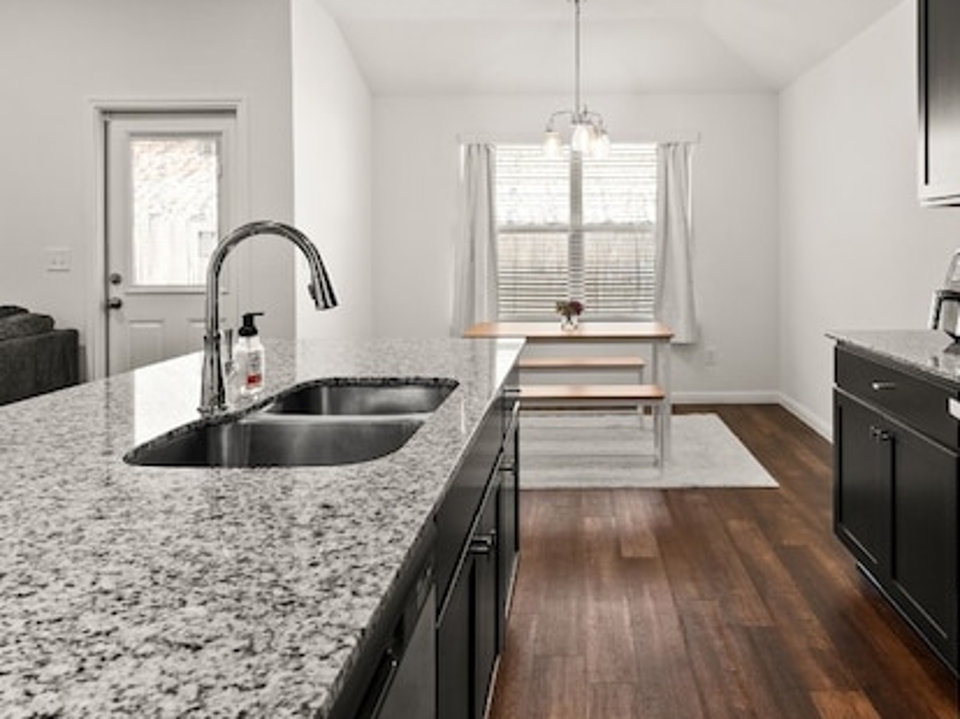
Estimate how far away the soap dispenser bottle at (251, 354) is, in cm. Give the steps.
Opposite edges: (249, 312), (249, 396)
Real size ≈ 18.1 cm
Size in pixels = 396 − 312 = 84 px
Focal length ≈ 860 px
Distance = focal length × real size / size in pixels = 860 × 18.1 / 84 = 185.3 cm
